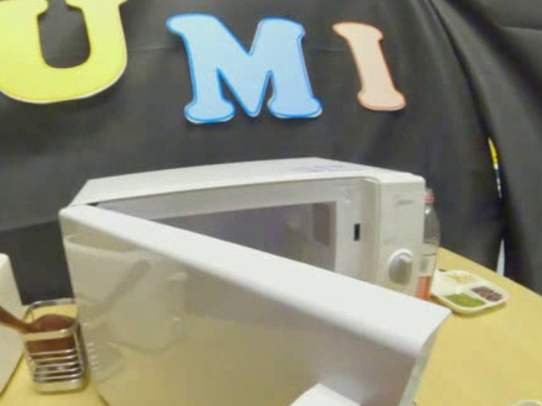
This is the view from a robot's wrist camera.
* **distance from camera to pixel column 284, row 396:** 156 mm.
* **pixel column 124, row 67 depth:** 780 mm.
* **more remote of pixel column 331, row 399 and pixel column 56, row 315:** Pixel column 56, row 315.
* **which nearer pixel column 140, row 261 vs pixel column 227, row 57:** Pixel column 140, row 261.
